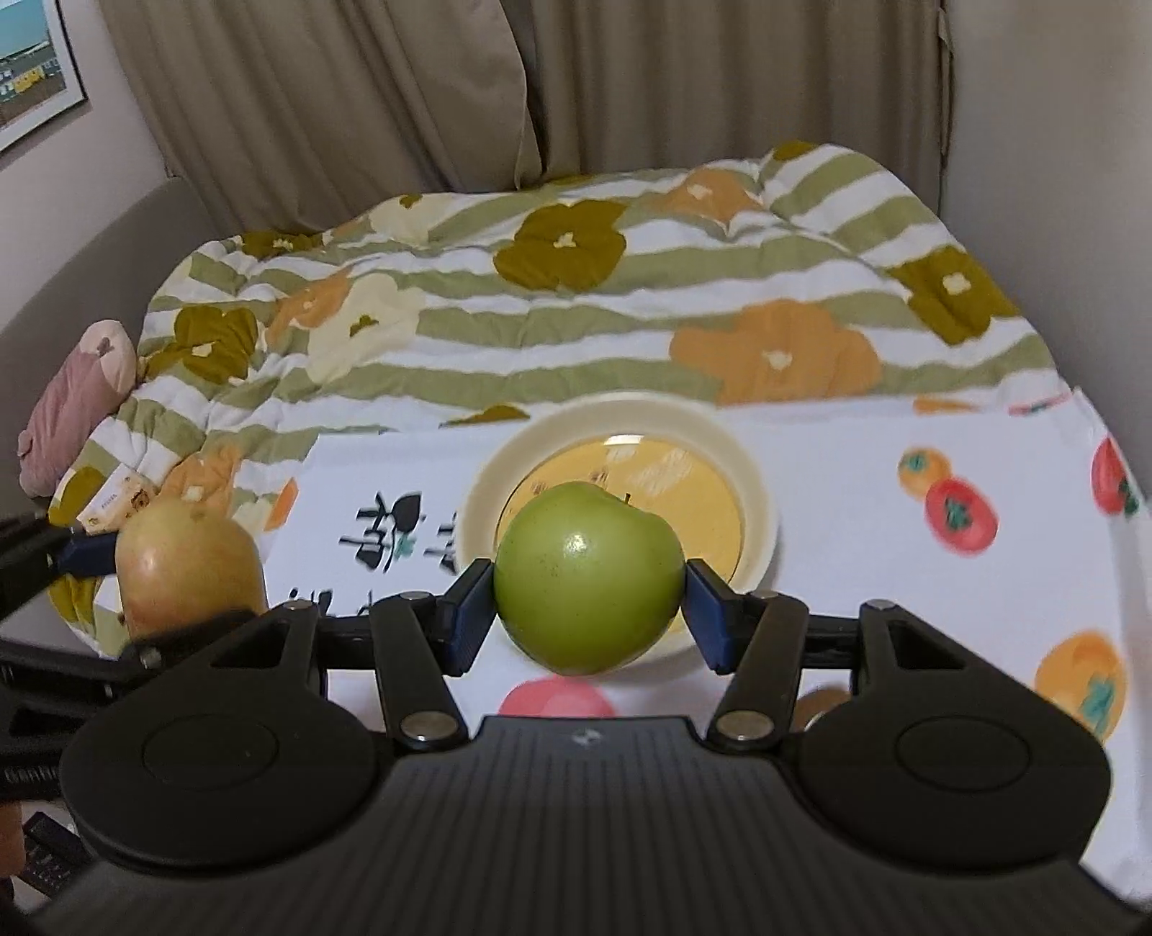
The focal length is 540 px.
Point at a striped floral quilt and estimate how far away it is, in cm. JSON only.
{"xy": [577, 302], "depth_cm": 87.2}
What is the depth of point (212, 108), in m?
1.026
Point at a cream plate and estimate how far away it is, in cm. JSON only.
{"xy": [757, 496], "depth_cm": 32.4}
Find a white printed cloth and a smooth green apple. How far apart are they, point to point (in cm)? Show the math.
White printed cloth: pixel (829, 532), depth ~ 32.5 cm
Smooth green apple: pixel (589, 579), depth ~ 12.0 cm
Offset in the image plane ~ 16.2 cm
Depth offset = 32.5 - 12.0 = 20.5 cm
Straight-line distance = sqrt(offset in the image plane**2 + depth offset**2) = sqrt(16.2**2 + 20.5**2) = 26.1 cm
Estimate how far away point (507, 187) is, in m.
1.177
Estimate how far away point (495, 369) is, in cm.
80.5
